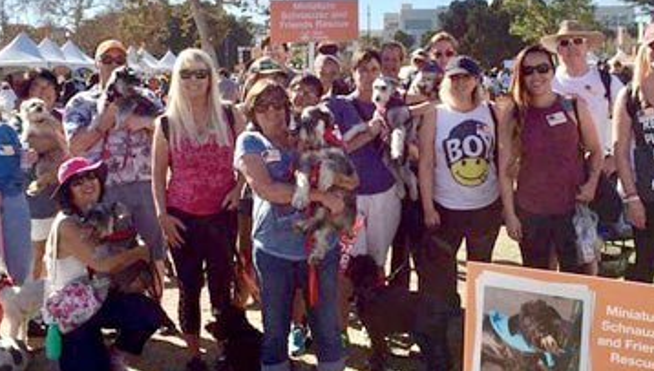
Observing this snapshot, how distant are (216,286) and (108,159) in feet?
3.60

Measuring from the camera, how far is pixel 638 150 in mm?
3936

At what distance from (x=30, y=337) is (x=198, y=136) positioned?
2.41m

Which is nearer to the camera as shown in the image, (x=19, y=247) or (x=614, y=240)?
(x=19, y=247)

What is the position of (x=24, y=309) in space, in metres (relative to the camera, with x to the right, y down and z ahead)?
(-1.99, 0.83, 5.07)

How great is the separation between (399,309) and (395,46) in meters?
2.73

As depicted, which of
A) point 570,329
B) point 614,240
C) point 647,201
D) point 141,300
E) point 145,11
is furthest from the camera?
point 145,11

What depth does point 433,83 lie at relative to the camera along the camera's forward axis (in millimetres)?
5337

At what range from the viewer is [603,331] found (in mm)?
2684

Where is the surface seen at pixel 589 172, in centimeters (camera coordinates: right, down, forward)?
(154, -8, 428)

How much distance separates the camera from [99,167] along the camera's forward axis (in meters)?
4.53

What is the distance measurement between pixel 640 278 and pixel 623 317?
5.07ft

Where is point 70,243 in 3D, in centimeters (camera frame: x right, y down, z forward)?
(-148, 34, 444)

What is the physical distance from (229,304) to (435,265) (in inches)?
50.2

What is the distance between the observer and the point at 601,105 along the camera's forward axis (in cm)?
527

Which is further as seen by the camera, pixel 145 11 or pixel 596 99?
pixel 145 11

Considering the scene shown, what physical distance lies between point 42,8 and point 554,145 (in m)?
54.7

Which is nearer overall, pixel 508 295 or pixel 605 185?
pixel 508 295

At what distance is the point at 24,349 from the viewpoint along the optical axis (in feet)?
16.4

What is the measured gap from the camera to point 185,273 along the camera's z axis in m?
4.49

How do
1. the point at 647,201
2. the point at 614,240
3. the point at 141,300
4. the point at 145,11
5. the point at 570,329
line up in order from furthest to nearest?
the point at 145,11, the point at 614,240, the point at 141,300, the point at 647,201, the point at 570,329

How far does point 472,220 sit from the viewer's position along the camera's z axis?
4299 mm

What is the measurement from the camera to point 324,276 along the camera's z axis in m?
3.74
